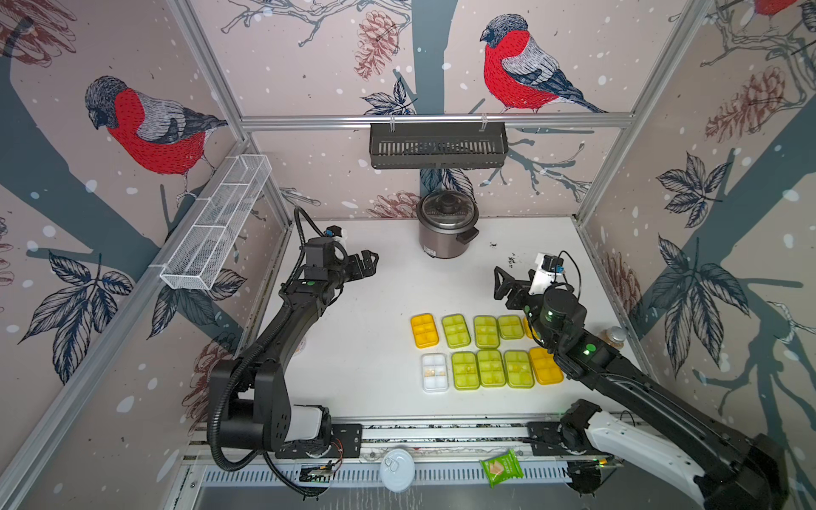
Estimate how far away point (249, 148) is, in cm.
98.7
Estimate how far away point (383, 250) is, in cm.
113.1
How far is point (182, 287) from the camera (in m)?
0.672
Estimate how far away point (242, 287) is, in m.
0.995
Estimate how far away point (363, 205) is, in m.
1.244
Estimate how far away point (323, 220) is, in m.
1.246
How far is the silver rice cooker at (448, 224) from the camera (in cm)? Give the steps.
Physical span ≈ 25.0 cm
Edges: (447, 189), (449, 258)
Span in the image = √((449 - 447)² + (258 - 189)²) = 69 px
Focal length ≈ 310 px
Depth = focal length · physical span / span in the image = 310 · 25.0 / 69 = 112.3 cm
